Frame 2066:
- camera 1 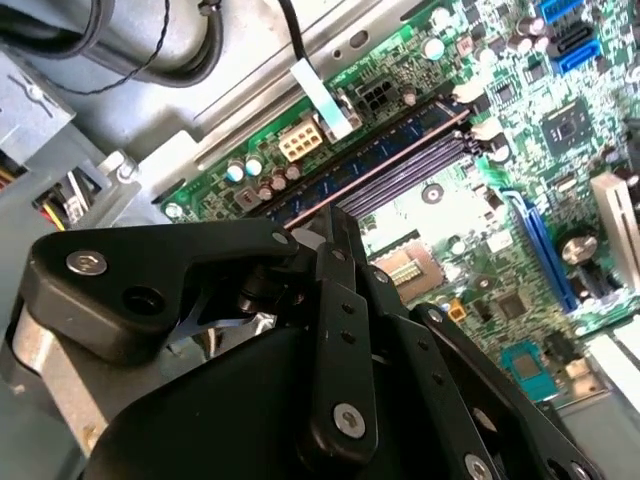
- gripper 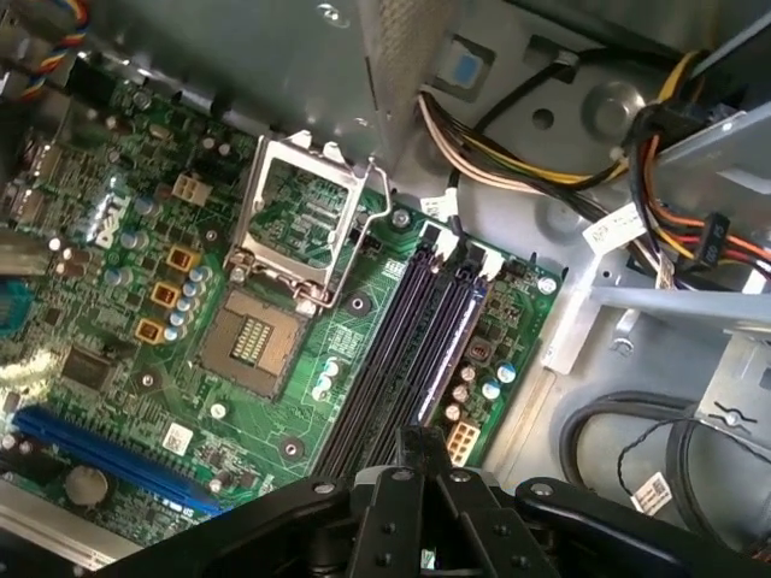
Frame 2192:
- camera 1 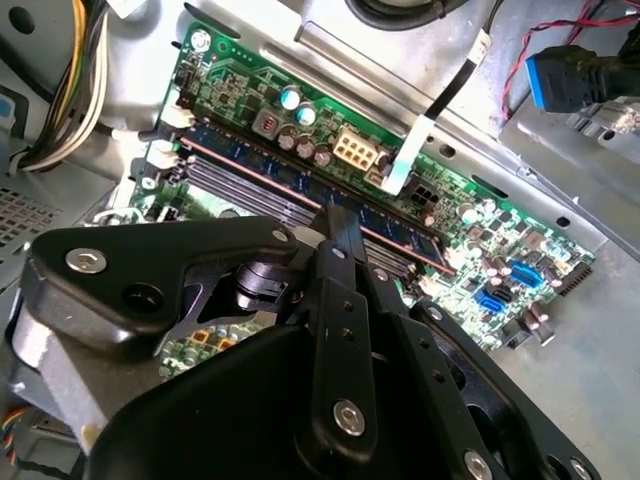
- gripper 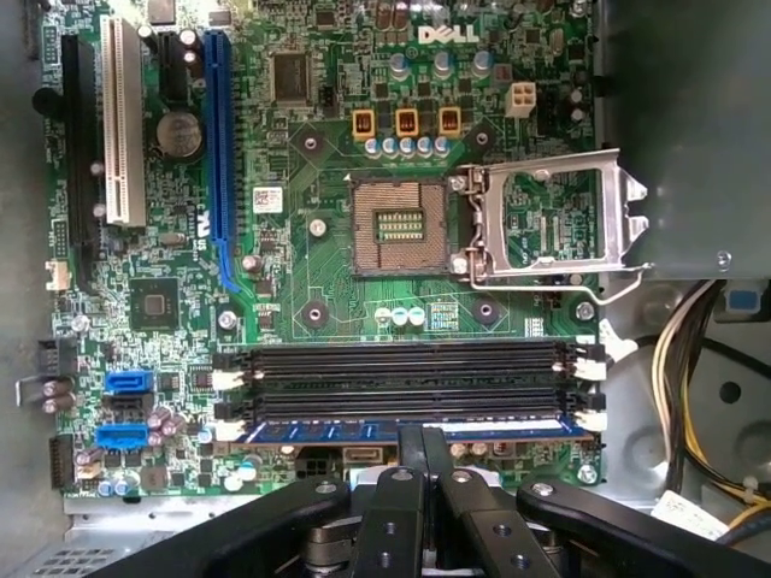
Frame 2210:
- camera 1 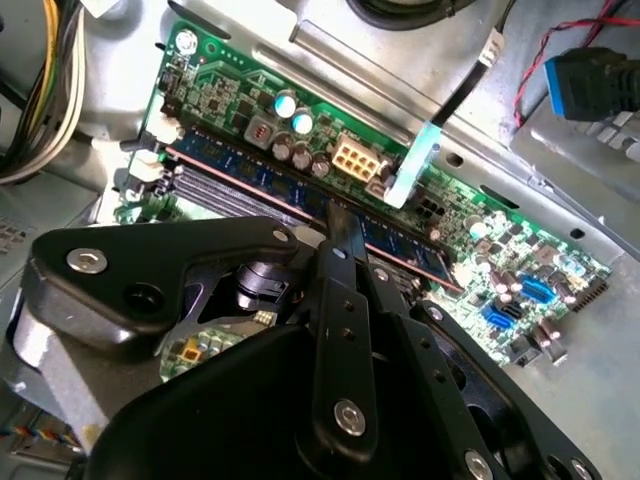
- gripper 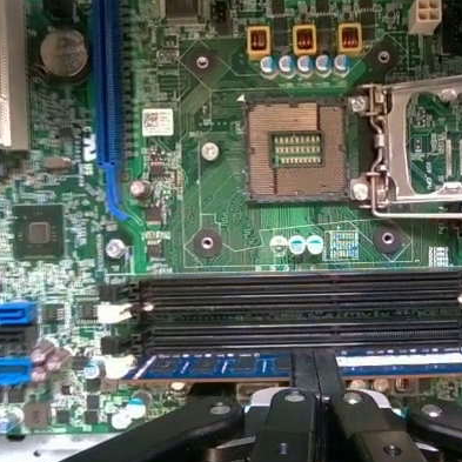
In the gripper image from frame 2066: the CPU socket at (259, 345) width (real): 3.9 cm
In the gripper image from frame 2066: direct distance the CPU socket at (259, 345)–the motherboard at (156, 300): 5.1 cm
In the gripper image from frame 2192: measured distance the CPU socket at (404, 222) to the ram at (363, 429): 9.0 cm
